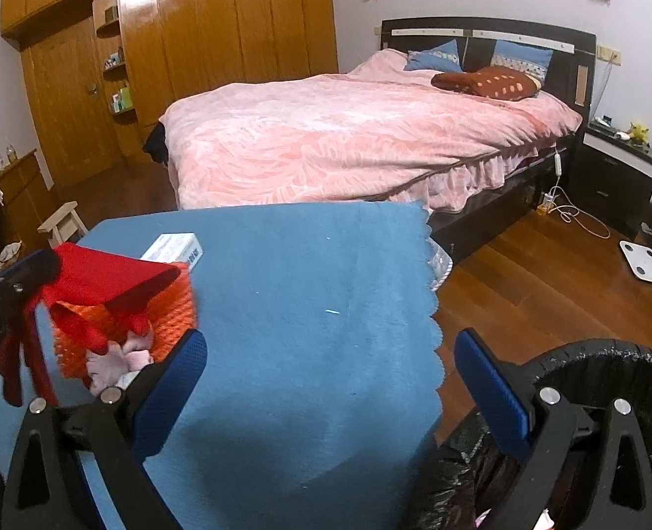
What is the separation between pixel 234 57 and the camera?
7.843 ft

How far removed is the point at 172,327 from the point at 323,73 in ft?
11.521

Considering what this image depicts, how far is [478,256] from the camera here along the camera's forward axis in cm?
103.5

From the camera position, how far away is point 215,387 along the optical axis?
217mm

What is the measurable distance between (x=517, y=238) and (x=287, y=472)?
4.153 ft

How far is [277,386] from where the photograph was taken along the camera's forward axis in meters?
0.216

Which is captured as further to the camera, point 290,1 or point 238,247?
point 290,1

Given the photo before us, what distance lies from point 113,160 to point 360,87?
2.864 metres

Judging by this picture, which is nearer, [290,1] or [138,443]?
[138,443]

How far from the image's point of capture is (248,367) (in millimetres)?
231

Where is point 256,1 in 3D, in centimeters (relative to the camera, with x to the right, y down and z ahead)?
(-71.4, -260.8, 211.8)

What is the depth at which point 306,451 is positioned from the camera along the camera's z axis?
173 millimetres

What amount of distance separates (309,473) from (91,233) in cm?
56.1

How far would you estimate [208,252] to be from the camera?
1.181 ft

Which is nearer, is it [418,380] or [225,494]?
[225,494]

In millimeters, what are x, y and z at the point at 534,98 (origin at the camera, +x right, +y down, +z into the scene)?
(1117, -873, 1150)

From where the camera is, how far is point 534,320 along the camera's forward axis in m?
0.783
